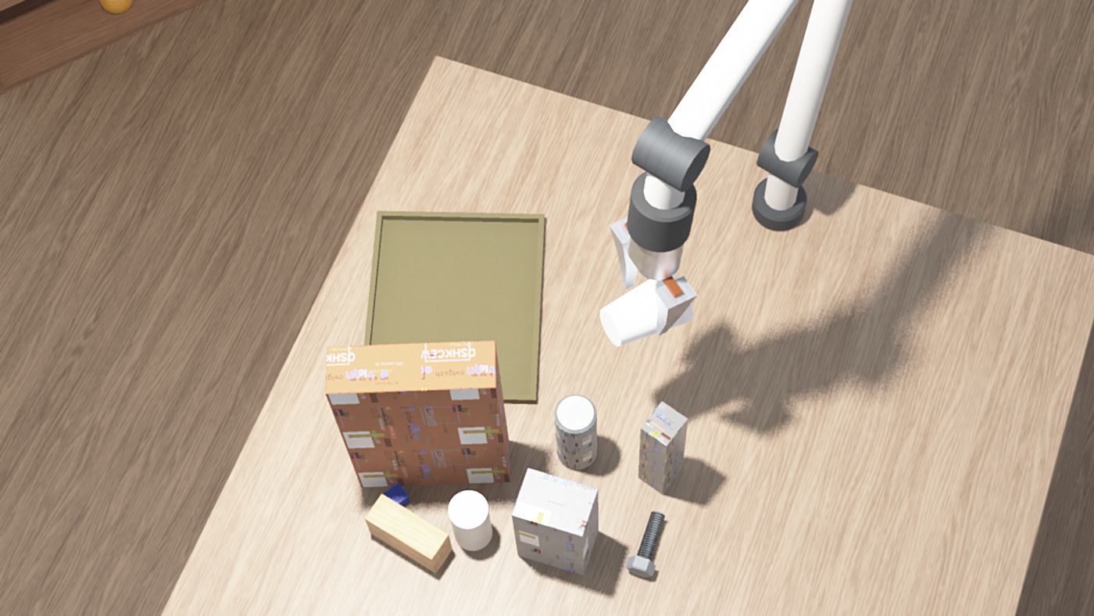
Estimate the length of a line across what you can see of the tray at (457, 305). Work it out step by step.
True size ≈ 23.8 cm
Edge pixels: (368, 301), (540, 309)
Size in the image = √((540 − 368)² + (309 − 301)²) = 172 px
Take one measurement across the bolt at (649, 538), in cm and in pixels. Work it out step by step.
True size ≈ 8.7 cm
Edge pixels: (637, 575), (658, 512)
Size in the image = √((658 − 637)² + (575 − 512)²) = 66 px
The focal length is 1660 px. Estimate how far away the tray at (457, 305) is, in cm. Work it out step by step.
Depth = focal length × true size / size in the image = 1660 × 23.8 / 172 = 229.7 cm
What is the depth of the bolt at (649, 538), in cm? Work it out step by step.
Depth = focal length × true size / size in the image = 1660 × 8.7 / 66 = 218.8 cm
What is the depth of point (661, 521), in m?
2.124
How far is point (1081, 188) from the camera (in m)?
3.193
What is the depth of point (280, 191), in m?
3.246
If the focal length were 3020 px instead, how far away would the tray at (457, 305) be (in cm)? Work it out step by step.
Depth = focal length × true size / size in the image = 3020 × 23.8 / 172 = 417.9 cm
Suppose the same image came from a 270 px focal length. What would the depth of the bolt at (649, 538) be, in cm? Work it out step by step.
Depth = focal length × true size / size in the image = 270 × 8.7 / 66 = 35.6 cm
